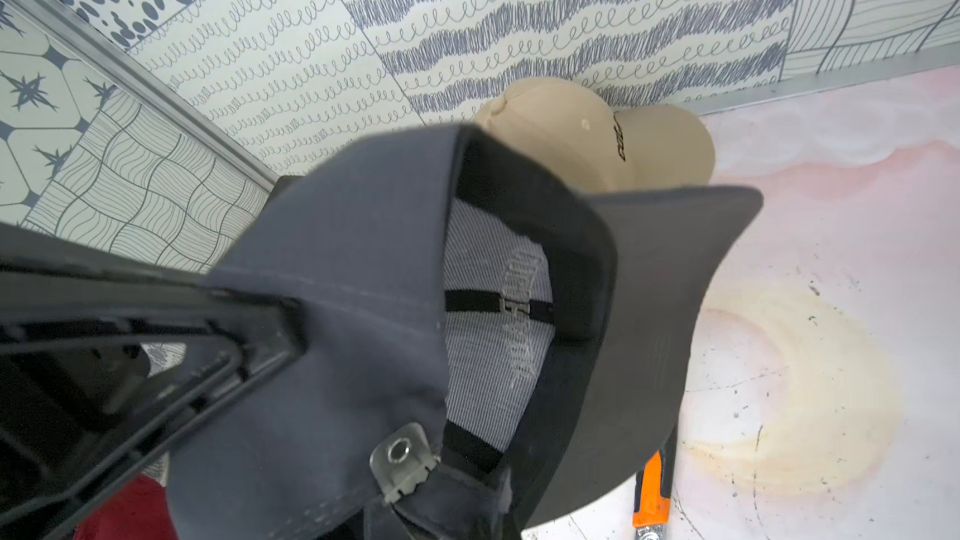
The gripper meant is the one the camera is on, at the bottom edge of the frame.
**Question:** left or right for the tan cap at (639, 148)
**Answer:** I'd say right.

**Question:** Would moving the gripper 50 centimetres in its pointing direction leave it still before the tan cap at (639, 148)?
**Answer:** no

